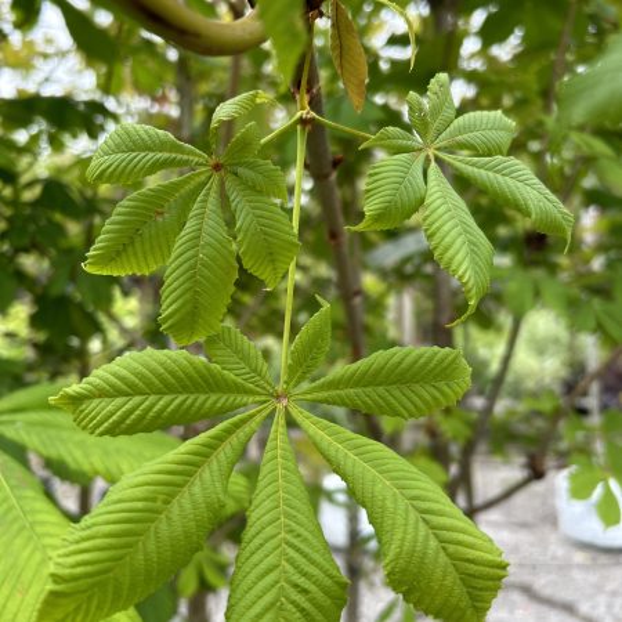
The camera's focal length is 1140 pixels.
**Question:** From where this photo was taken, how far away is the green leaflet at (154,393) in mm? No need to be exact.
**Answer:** 530mm

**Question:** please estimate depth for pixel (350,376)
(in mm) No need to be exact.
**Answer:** 554mm

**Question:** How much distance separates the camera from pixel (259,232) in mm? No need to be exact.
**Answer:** 545mm

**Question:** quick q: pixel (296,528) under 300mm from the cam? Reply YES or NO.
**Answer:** NO

